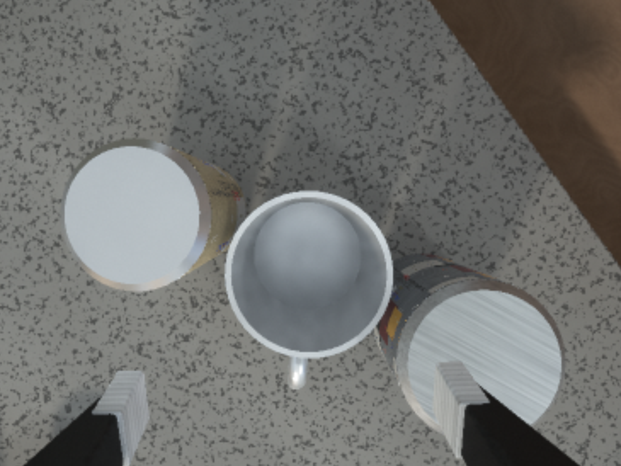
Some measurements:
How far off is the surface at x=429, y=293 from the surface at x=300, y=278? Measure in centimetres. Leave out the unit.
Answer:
11.5
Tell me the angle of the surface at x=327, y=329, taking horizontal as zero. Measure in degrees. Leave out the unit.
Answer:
89
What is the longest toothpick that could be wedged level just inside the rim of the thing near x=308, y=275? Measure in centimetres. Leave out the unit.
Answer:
7.7
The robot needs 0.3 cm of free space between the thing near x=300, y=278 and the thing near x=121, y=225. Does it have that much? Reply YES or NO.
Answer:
YES.
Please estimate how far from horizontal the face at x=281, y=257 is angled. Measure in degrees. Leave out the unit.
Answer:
0
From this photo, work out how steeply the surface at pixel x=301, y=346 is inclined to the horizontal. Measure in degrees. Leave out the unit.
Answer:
87
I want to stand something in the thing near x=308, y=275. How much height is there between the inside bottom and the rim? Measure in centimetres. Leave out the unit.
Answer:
8.2
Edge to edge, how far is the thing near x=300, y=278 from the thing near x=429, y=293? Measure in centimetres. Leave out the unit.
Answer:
0.6
